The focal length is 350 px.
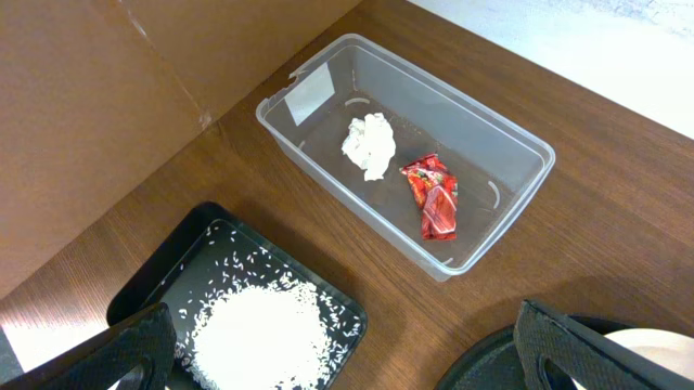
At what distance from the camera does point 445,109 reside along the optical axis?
17.87 inches

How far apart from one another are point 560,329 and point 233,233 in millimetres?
444

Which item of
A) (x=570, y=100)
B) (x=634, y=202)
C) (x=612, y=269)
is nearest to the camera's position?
(x=612, y=269)

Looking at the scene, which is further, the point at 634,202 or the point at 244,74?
the point at 244,74

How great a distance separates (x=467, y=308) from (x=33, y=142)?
52.4 cm

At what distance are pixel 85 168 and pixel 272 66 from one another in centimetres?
31.3

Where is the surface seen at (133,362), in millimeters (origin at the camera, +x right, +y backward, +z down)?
(-48, -77, 37)

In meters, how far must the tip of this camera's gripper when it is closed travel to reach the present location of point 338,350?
0.330

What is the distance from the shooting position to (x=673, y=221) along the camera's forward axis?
422mm

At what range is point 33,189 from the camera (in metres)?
0.417

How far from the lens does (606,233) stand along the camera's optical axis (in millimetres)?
424

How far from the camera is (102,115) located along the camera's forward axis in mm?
427

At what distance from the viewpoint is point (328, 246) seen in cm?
45.6

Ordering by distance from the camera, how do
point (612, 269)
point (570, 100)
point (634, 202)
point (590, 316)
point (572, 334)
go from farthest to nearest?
point (570, 100)
point (634, 202)
point (612, 269)
point (590, 316)
point (572, 334)

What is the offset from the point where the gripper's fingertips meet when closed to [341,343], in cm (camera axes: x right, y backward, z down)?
(-0.8, -30.1, 13.3)

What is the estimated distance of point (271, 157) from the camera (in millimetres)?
527

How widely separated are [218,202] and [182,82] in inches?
6.74

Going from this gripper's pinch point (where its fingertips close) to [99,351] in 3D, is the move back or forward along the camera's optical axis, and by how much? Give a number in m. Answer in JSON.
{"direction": "back", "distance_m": 0.028}

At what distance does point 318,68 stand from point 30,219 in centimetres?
41.5

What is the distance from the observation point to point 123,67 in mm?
411

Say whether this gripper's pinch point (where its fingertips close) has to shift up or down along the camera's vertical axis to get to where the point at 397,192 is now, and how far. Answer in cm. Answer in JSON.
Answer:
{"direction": "up", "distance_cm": 3.9}

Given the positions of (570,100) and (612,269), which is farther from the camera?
(570,100)

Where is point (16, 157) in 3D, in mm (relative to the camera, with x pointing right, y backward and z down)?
(-367, -385, -42)

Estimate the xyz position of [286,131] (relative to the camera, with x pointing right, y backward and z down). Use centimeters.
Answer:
(-8.9, -50.7, -9.3)

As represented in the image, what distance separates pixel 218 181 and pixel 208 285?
0.154 m

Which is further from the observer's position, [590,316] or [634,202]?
[634,202]

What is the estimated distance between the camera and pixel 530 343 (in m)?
0.088
